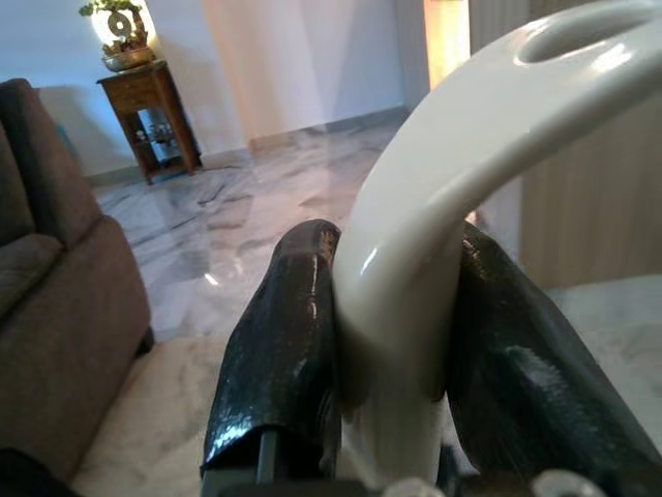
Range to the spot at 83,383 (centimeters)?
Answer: about 94.4 centimeters
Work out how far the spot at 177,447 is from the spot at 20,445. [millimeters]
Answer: about 317 millimeters
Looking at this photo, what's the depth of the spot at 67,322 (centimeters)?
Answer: about 92.4 centimeters
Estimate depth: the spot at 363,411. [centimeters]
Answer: about 7.4 centimeters
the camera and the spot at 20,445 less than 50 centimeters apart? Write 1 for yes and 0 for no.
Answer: 0
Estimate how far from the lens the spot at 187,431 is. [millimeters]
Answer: about 1041 millimeters
